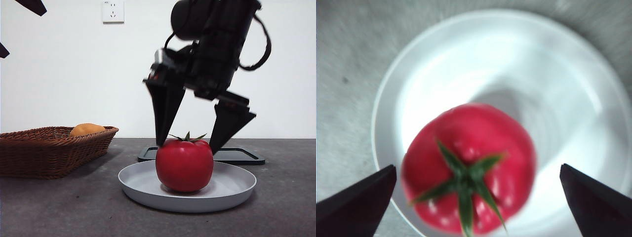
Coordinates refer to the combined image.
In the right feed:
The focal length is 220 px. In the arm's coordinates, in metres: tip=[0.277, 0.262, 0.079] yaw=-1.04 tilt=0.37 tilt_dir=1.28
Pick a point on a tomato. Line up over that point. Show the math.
Tomato: pixel (470, 168)
Spot straight below the gripper: (479, 171)
Offset right in the picture ≈ -0.002 m
Offset up in the picture ≈ 0.005 m
Picture right, in the arm's axes = (cos(yaw), sin(yaw)) = (cos(-1.04), sin(-1.04)) = (0.506, -0.862)
Picture up, in the arm's axes = (-sin(yaw), cos(yaw)) = (0.862, 0.506)
Move = offset right × picture right + offset up × picture up = -0.002 × (0.506, -0.862) + 0.005 × (0.862, 0.506) = (0.003, 0.004) m
Target = tip + move = (0.277, 0.262) + (0.003, 0.004) = (0.280, 0.266) m
Length of the move = √(0.003² + 0.004²) = 0.005 m
Lined up to begin with (within 0.02 m)? 0.005 < 0.02, so yes
